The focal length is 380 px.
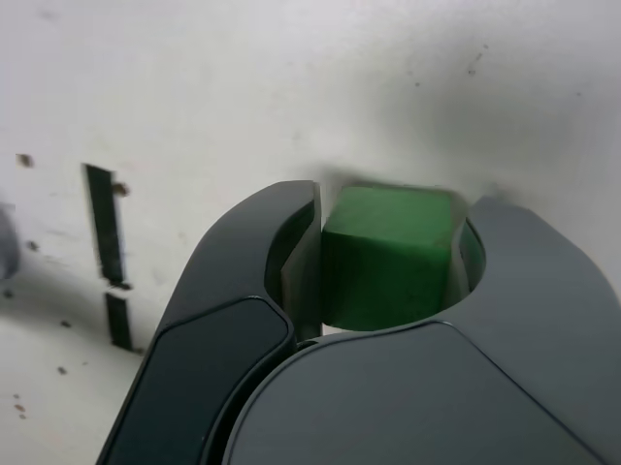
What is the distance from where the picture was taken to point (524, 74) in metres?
0.127

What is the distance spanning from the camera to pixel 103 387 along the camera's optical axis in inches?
12.47

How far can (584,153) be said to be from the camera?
0.134m

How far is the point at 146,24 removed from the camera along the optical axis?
156 mm

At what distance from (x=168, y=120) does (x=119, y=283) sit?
0.402 ft

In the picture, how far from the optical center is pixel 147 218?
8.24 inches

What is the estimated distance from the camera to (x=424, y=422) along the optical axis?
5.2 cm

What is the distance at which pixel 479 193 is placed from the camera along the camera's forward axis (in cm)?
15.1

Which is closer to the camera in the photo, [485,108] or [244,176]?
[485,108]

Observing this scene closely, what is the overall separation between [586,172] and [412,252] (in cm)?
8.0

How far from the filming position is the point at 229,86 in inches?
6.26

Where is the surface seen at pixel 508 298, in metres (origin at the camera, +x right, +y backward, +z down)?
(0.037, -0.070, 0.012)

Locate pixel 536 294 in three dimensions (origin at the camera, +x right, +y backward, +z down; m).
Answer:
(0.042, -0.070, 0.012)

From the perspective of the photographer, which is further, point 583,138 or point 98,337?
point 98,337

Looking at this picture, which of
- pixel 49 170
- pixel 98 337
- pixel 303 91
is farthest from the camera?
pixel 98 337

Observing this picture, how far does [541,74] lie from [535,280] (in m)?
0.089

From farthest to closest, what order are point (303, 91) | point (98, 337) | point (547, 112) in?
point (98, 337) > point (303, 91) > point (547, 112)

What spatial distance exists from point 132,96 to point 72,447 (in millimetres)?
400

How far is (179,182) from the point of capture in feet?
0.627

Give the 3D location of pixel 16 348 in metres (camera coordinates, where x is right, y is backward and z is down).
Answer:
(-0.252, -0.324, 0.100)

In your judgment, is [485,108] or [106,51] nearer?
[485,108]

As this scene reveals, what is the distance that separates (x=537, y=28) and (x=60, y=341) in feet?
1.175
